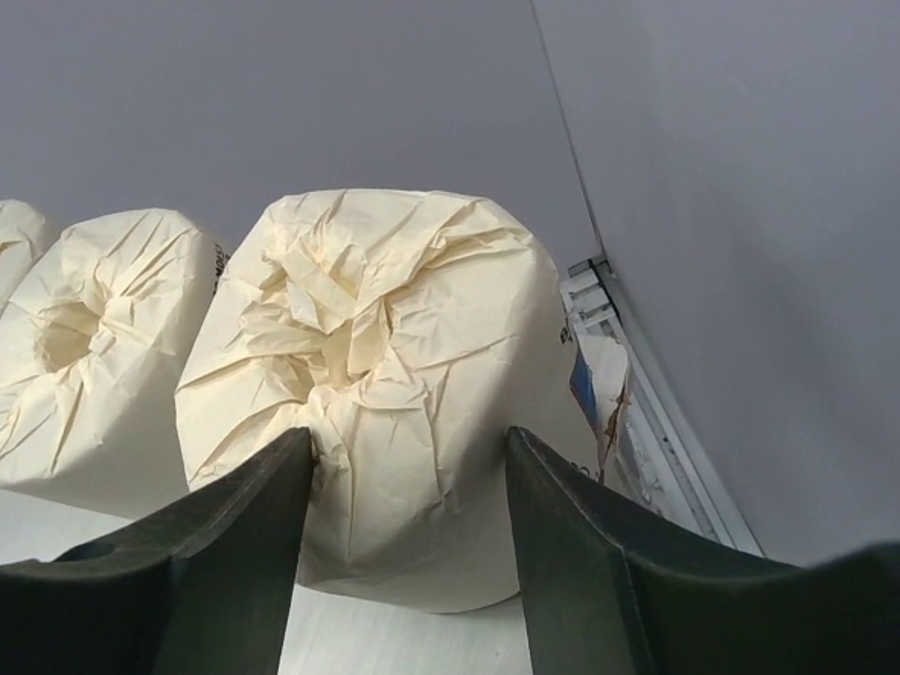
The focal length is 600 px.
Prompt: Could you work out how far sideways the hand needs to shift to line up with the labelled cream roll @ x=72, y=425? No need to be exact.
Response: Left by 11 cm.

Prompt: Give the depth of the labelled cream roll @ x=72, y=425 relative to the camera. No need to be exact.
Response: 19 cm.

